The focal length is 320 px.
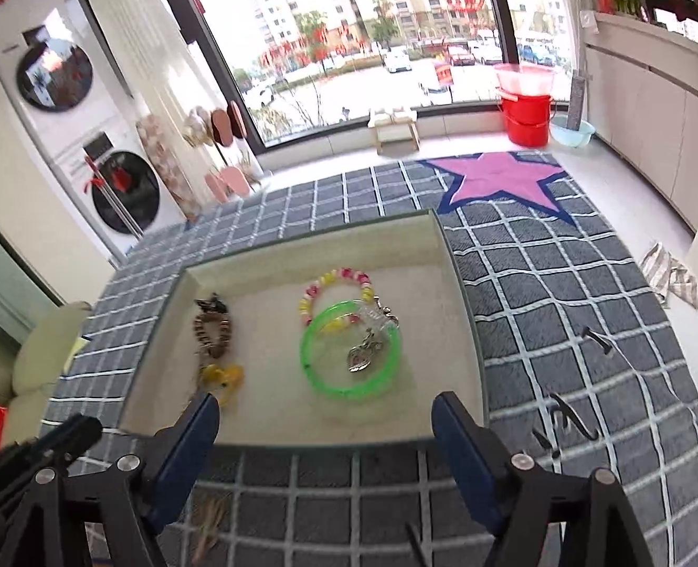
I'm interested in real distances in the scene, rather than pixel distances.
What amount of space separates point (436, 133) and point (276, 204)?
67.69 inches

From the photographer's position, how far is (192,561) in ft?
0.480

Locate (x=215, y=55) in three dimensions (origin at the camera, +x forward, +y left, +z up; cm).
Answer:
(150.9, 77.8, 144.2)

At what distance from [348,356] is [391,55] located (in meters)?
1.989

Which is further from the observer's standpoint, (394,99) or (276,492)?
(394,99)

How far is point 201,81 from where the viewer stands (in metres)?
1.549

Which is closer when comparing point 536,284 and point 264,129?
point 536,284

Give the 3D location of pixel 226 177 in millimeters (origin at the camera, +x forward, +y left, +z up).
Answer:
(1765, 715, 652)

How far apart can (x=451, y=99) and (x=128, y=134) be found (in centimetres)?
194.9

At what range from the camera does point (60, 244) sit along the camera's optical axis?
804 millimetres

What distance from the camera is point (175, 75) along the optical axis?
1.487m

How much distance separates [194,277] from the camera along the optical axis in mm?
358

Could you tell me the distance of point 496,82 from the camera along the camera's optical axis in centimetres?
159.0

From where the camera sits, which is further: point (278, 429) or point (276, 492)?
point (278, 429)

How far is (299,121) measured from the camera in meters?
1.939

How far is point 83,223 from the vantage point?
44.67 inches

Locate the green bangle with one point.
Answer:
(348, 394)

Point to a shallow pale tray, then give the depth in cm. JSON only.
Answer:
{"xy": [458, 290], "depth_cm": 23.5}

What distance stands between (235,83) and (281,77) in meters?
0.303

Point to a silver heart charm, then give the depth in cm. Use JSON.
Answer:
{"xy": [362, 355], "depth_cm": 24.0}
